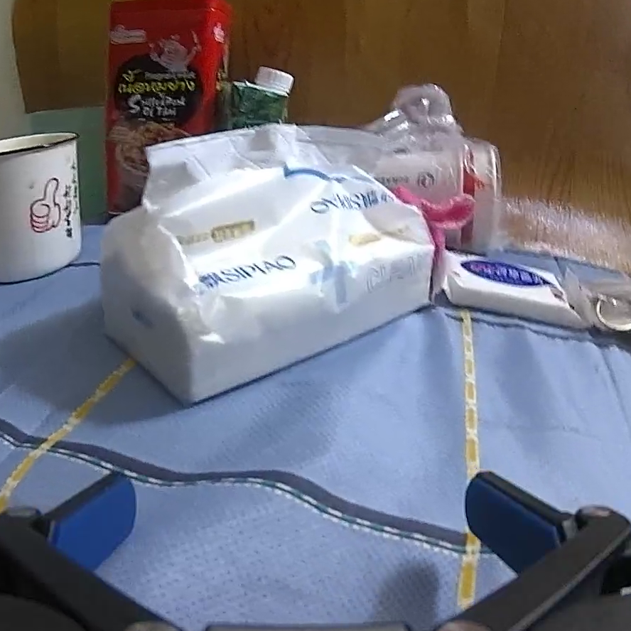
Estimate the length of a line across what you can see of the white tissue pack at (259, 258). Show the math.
Real size ≈ 10.8 cm
Endpoints: (211, 134), (300, 361)
Size in pixels = √((300 − 211)² + (361 − 134)²) = 244 px
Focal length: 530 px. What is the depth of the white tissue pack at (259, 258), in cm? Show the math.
Depth = focal length × real size ÷ size in pixels = 530 × 10.8 ÷ 244 = 23.5 cm
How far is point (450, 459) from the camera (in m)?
0.194
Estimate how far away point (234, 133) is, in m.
0.224
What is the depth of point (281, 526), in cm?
16.1
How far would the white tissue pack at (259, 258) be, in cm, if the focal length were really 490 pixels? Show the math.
Depth = focal length × real size ÷ size in pixels = 490 × 10.8 ÷ 244 = 21.7 cm
